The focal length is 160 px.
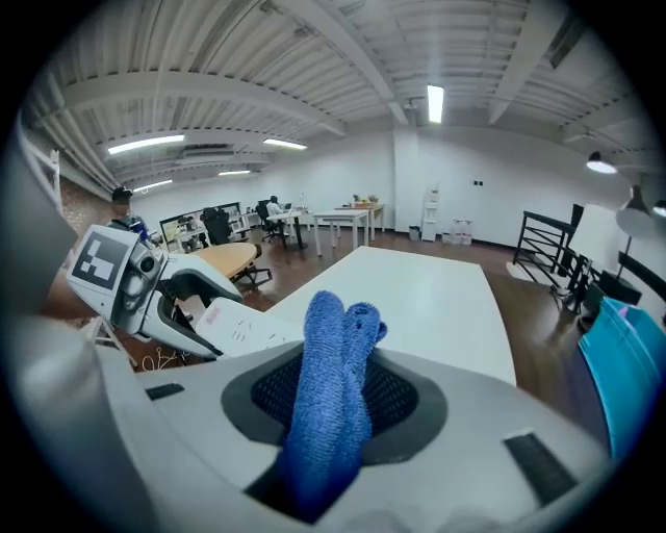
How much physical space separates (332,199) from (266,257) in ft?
7.65

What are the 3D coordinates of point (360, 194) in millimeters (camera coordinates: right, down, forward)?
(638, -1745, 3656)

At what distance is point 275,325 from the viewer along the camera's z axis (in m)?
0.15

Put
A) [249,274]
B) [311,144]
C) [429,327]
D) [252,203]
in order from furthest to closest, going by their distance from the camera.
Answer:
[252,203] > [311,144] > [249,274] > [429,327]

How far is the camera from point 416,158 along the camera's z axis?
2605 mm

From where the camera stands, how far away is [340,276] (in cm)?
58.1

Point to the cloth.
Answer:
(334,385)

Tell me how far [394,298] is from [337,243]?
9.833ft

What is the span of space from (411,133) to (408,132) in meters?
0.07

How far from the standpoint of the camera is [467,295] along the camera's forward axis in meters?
0.40

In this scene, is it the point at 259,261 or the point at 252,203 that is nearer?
the point at 259,261

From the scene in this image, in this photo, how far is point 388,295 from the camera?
0.45 metres

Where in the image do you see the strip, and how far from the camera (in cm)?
(240, 322), 15.3 cm

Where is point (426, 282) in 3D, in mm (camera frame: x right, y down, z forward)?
(311, 61, 489)

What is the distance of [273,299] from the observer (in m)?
1.83

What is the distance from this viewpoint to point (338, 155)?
3.51 m

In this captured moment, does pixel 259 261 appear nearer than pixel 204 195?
Yes

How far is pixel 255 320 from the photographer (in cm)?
15.4

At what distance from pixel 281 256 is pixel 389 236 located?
2406 mm
